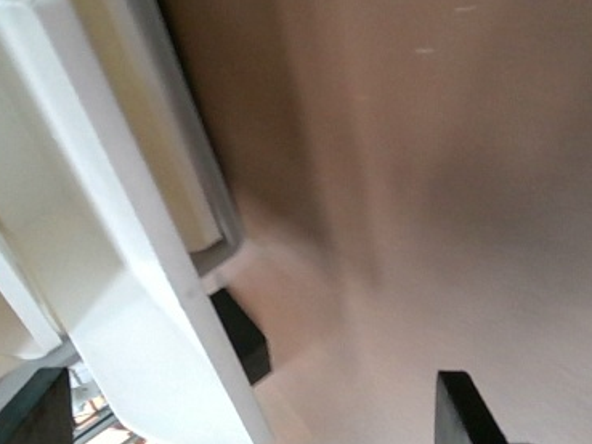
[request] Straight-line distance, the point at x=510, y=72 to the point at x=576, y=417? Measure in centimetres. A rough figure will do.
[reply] 14 centimetres.
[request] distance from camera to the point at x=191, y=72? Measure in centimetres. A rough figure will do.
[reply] 38 centimetres.
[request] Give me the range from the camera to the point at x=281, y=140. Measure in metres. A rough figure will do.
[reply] 0.32 metres.
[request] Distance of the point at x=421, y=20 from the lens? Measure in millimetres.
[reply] 190 millimetres.
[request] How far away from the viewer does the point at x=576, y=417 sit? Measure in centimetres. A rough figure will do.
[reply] 24 centimetres.
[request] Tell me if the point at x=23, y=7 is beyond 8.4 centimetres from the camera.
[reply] Yep.
